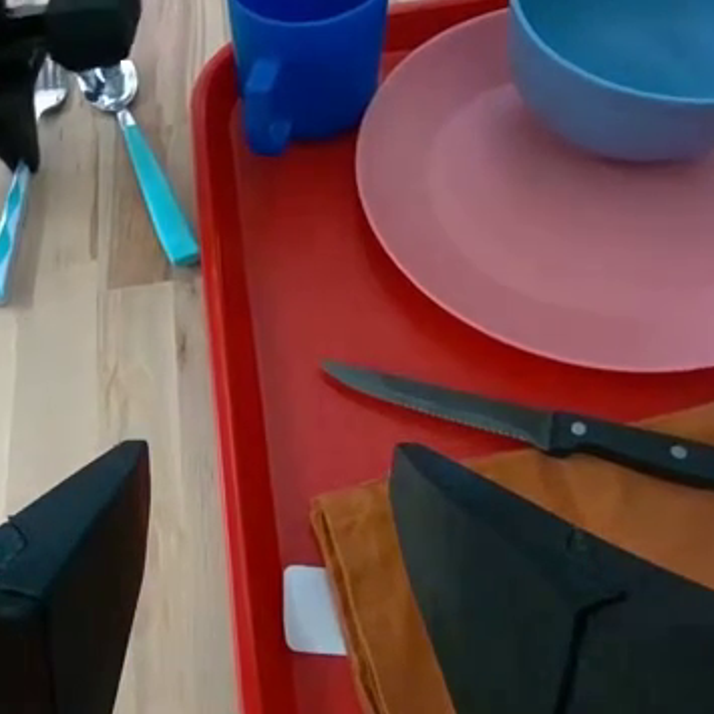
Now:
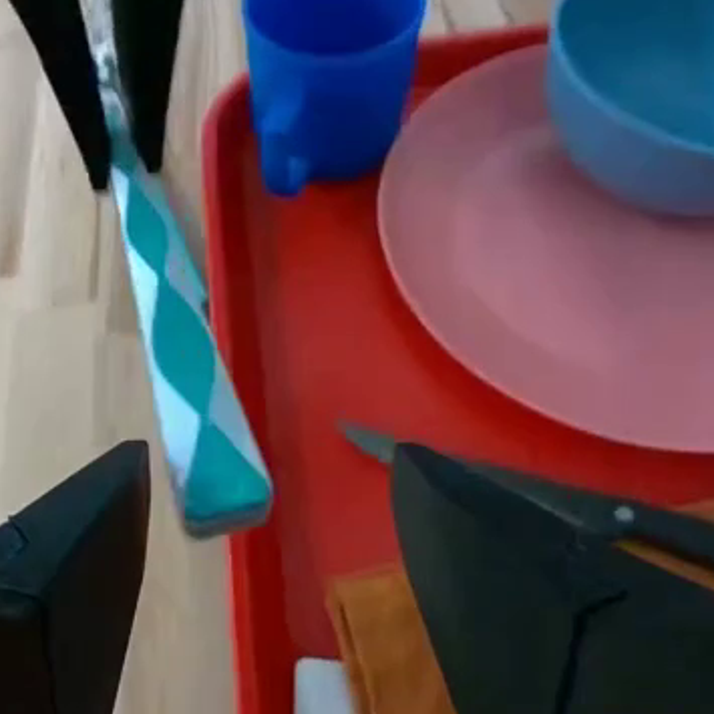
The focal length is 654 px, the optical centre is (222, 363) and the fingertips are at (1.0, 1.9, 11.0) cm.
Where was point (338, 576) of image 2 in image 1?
[321, 493]
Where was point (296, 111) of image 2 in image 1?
[277, 75]
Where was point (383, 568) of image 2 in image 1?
[360, 484]
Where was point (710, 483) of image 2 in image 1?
[663, 399]
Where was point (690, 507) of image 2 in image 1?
[642, 422]
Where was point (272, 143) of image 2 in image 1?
[256, 106]
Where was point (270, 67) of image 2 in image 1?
[252, 35]
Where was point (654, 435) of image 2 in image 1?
[616, 359]
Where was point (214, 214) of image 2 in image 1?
[204, 181]
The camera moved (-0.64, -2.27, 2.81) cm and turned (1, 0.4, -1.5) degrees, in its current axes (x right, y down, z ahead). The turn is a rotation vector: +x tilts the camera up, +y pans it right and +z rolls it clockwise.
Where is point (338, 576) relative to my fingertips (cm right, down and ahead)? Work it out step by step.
In image 1: (321, 493)
Lens distortion: small
Corrected for the turn = (321, 493) rotated by (-1, -0.4, 1.5) degrees = (313, 507)
Shift in y = 507 - 576 = -69 px
Pixels from centre = 507 - 363 = 144 px
Depth = (focal length * move down - pixels from centre * move ahead) / shift = (654 * (-2.27) - 144 * 2.81) / (-69) = (-1484.58 - 404.64) / (-69) = -1889.22 / (-69) = 27.4 cm
Right of the camera = (x - centre x) * depth / focal length = (338 - 222) * 27.4 / 654 = 4.9 cm
Down from the camera = (y - centre y) * depth / focal length = (576 - 363) * 27.4 / 654 = 8.9 cm
Offset = (right, down, depth) - fingertips = (4.9, 8.9, 27.4) - (1.0, 1.9, 11.0) = (3.9, 7.0, 16.4) cm
Would closing now pinch that exact spot? no
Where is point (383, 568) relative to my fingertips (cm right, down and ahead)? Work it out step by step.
In image 1: (360, 484)
Lens distortion: small
Corrected for the turn = (360, 484) rotated by (-1, -0.4, 1.5) degrees = (352, 499)
Shift in y = 499 - 568 = -69 px
Pixels from centre = 499 - 363 = 136 px
Depth = (focal length * move down - pixels from centre * move ahead) / shift = (654 * (-2.27) - 136 * 2.81) / (-69) = (-1484.58 - 382.16) / (-69) = -1866.74 / (-69) = 27.1 cm
Right of the camera = (x - centre x) * depth / focal length = (383 - 222) * 27.1 / 654 = 6.7 cm
Down from the camera = (y - centre y) * depth / focal length = (568 - 363) * 27.1 / 654 = 8.5 cm
Offset = (right, down, depth) - fingertips = (6.7, 8.5, 27.1) - (1.0, 1.9, 11.0) = (5.7, 6.6, 16.1) cm
Would closing now pinch that exact spot? no
